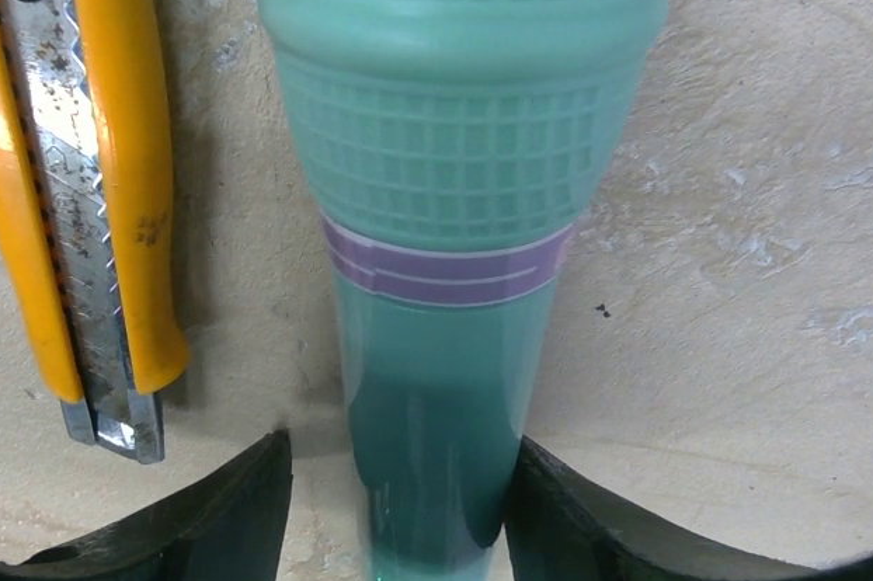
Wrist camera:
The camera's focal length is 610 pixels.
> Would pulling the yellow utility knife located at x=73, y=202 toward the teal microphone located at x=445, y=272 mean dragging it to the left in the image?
no
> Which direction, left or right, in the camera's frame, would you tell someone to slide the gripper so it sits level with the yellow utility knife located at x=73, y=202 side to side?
left
